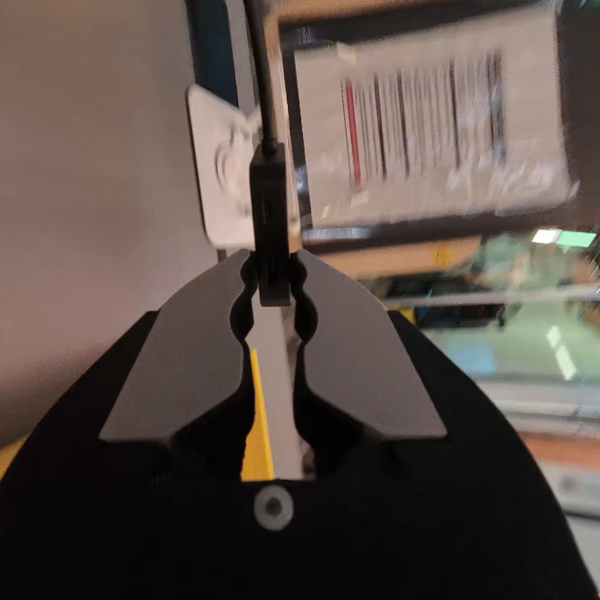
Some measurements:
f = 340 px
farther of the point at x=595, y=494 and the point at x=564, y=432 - the point at x=595, y=494
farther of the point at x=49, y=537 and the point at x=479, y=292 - the point at x=479, y=292
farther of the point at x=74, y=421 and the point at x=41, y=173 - the point at x=41, y=173
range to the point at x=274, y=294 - 13.3 cm
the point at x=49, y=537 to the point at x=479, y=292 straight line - 439.2 cm
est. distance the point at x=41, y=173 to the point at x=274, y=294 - 26.3 cm
